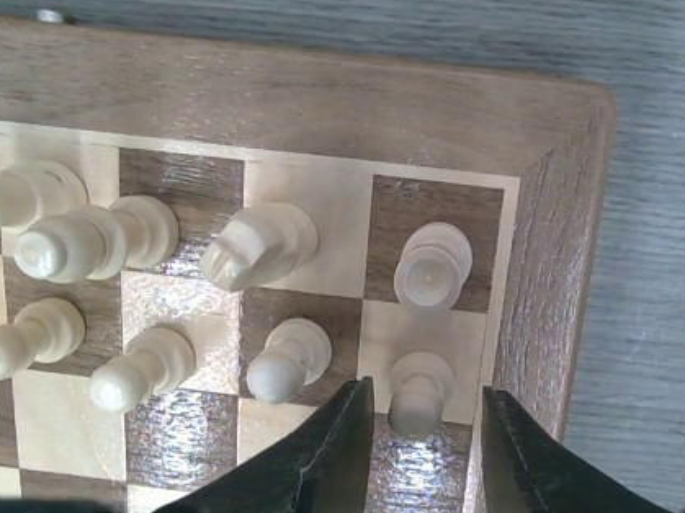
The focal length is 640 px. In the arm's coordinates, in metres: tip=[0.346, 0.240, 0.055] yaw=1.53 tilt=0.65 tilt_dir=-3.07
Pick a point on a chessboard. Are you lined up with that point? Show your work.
Chessboard: pixel (385, 149)
Where the gripper would land if it went straight down: (423, 404)
Error right in the picture ≈ -0.010 m
Error up in the picture ≈ 0.058 m
Picture right, in the arm's axes = (cos(yaw), sin(yaw)) = (cos(1.53), sin(1.53)) = (0.041, 0.999)
Picture up, in the arm's axes = (-sin(yaw), cos(yaw)) = (-0.999, 0.041)
Move = error right × picture right + error up × picture up = -0.010 × (0.041, 0.999) + 0.058 × (-0.999, 0.041) = (-0.058, -0.008) m
Target = tip + move = (0.346, 0.240) + (-0.058, -0.008) = (0.288, 0.232) m
Length of the move = √((-0.058)² + (-0.008)²) = 0.059 m
Lined up (within 0.02 m)? 0.059 ≥ 0.02, so no
